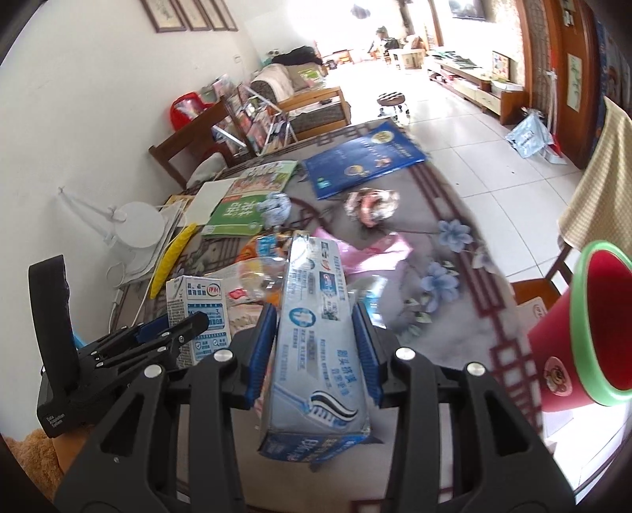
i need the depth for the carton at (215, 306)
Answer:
approximately 0.21 m
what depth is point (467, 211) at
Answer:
approximately 0.35 m
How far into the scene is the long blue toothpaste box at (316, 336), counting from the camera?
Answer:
approximately 0.11 m
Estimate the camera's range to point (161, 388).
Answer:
approximately 0.06 m
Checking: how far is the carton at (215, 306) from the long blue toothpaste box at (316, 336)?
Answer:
approximately 0.14 m
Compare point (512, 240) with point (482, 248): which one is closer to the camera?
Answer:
point (482, 248)
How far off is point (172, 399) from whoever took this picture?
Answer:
approximately 0.06 m
